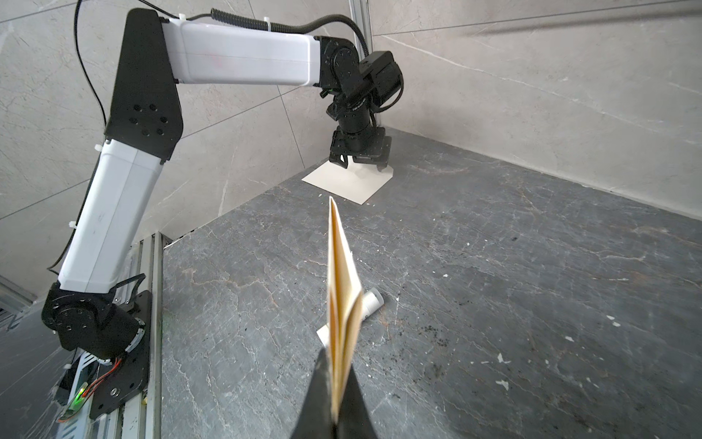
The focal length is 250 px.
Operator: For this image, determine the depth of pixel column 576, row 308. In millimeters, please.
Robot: ~286 millimeters
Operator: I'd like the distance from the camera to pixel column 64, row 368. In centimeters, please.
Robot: ~40.4 centimeters
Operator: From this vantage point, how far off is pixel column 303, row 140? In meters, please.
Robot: ~0.766 meters
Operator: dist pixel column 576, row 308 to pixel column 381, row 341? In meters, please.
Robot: ~0.229 meters
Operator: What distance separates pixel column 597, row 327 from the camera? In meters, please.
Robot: ~0.269 meters
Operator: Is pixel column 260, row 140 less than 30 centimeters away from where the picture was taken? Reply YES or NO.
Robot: NO
